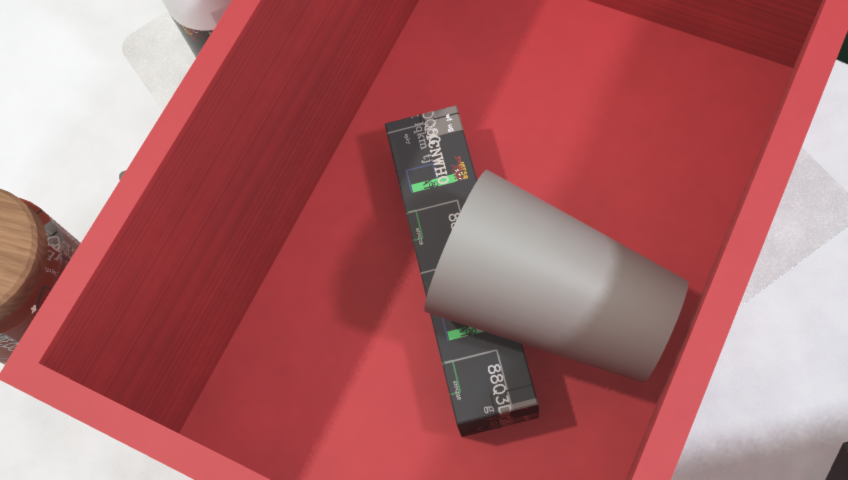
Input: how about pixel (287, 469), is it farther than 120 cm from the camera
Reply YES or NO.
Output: NO
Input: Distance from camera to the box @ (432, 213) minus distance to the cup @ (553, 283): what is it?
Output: 9.1 cm
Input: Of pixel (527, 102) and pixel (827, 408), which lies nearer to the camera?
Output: pixel (827, 408)
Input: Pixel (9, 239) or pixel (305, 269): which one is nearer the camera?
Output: pixel (9, 239)
